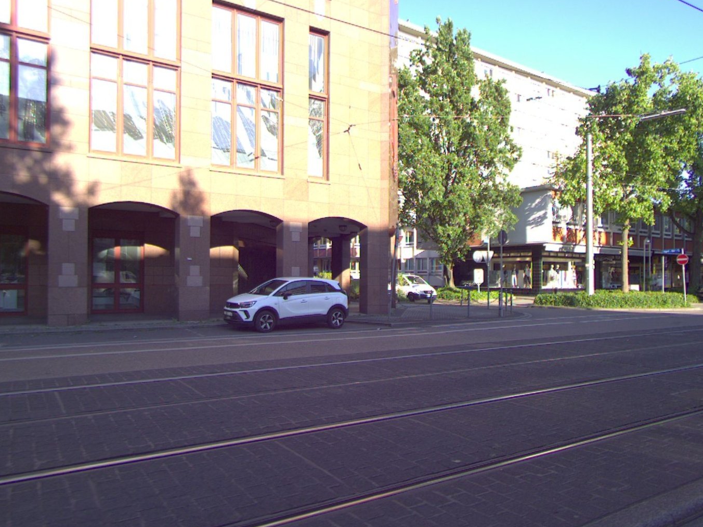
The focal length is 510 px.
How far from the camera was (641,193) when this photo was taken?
3677 cm

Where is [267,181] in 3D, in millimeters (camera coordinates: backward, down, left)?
(-17869, -2778, 2978)

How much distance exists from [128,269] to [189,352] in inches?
421

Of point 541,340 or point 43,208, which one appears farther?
point 43,208

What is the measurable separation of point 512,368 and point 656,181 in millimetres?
33781

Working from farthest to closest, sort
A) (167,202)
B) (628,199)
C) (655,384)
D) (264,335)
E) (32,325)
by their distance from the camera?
(628,199) > (167,202) > (32,325) > (264,335) > (655,384)

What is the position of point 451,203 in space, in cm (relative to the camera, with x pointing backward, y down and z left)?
(-3733, -410, -712)

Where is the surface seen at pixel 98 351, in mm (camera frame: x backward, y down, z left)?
(-8851, 1509, 4520)

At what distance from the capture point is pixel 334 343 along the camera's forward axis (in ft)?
35.0

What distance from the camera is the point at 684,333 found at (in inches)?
509

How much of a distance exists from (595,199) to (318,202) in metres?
24.2

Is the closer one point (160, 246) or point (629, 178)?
point (160, 246)

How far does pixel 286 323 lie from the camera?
50.9ft

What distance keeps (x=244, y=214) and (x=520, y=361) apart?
14.4 m

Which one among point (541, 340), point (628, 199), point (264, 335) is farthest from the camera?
point (628, 199)

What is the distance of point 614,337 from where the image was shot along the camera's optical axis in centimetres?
1173

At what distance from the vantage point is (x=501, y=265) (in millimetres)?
44549

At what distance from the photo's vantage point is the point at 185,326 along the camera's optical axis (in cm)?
1403

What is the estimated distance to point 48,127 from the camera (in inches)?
551

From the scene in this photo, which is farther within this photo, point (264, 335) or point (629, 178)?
point (629, 178)

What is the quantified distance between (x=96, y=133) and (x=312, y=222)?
39.0 feet

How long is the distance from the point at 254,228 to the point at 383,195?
6.23 metres

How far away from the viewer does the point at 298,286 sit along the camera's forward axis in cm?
1597
